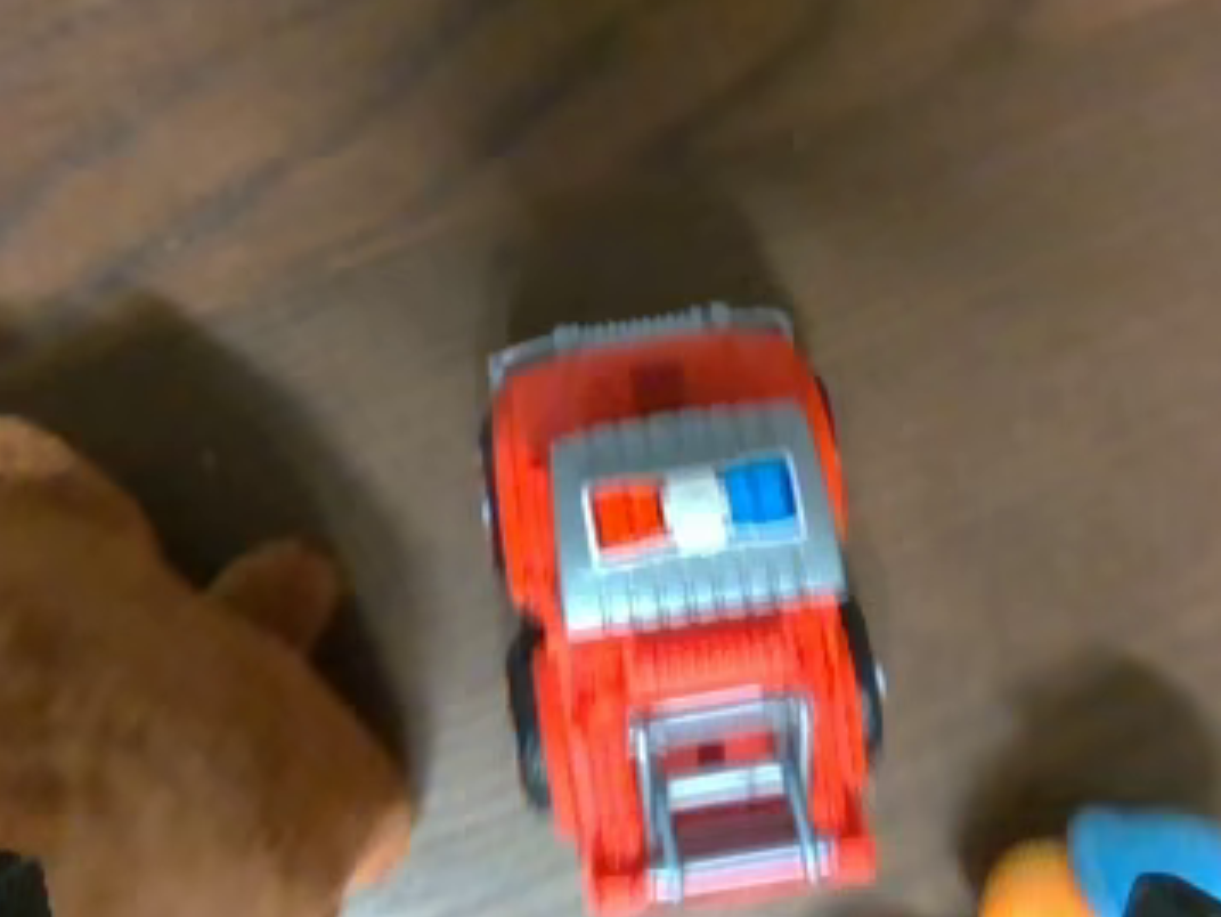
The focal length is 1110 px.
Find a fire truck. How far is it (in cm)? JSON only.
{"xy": [685, 607], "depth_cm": 15.3}
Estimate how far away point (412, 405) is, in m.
0.22
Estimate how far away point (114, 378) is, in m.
0.22
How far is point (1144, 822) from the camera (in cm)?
20.1
